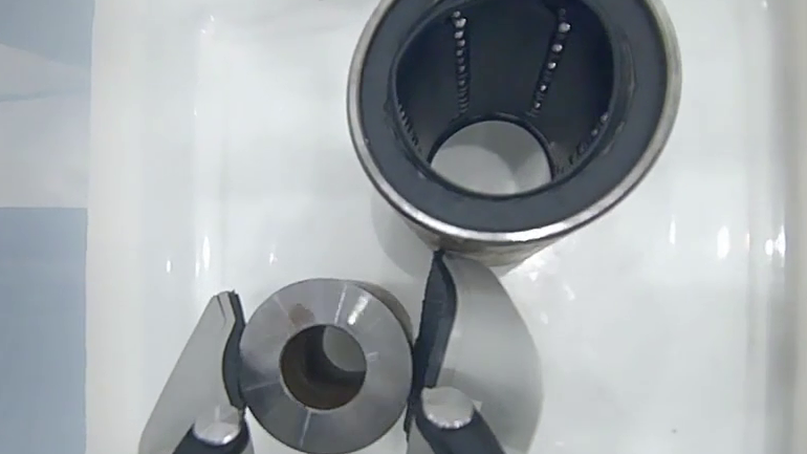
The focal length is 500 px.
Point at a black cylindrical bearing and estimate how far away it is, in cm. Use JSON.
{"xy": [524, 35], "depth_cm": 8.9}
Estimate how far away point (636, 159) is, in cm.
7.1
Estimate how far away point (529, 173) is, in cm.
14.2
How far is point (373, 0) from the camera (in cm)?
15.2
